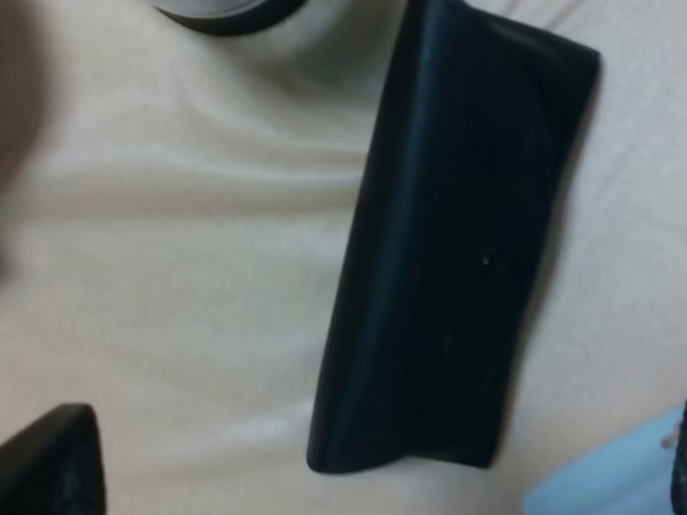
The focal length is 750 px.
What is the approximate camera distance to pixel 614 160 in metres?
0.275

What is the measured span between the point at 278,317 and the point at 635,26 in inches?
6.68

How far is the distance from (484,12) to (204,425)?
18.9cm

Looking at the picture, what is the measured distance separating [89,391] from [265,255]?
0.091m

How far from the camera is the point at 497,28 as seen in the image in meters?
0.252

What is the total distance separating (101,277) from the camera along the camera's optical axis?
298mm

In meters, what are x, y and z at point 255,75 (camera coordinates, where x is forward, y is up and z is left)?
(0.281, 0.068, 0.032)

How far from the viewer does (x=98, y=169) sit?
11.48 inches

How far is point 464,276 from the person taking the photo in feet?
0.839

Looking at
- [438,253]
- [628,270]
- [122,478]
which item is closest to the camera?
[438,253]

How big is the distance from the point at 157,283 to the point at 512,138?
146 mm

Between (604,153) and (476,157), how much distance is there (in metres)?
0.060

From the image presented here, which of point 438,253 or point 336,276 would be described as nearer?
point 438,253

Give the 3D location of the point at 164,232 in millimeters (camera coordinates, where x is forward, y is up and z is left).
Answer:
(293, 10, 69)

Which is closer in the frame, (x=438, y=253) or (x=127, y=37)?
(x=438, y=253)

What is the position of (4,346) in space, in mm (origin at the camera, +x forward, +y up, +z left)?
(307, -36, 135)

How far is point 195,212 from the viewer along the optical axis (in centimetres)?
29.1

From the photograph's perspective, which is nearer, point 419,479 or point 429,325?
point 429,325

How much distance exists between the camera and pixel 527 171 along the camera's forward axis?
0.256 metres

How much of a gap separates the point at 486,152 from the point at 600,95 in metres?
0.058

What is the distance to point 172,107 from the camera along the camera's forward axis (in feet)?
0.936

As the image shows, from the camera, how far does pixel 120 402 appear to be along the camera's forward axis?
305 mm

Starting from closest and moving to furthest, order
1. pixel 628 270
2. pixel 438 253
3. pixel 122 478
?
pixel 438 253, pixel 628 270, pixel 122 478
